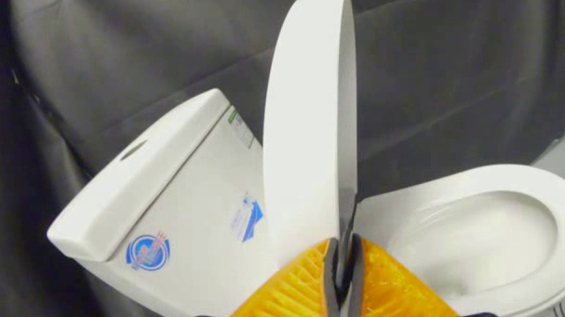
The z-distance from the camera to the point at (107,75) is 572 mm.
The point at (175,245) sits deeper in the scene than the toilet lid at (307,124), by 168 mm.
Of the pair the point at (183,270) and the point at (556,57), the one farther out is the point at (556,57).
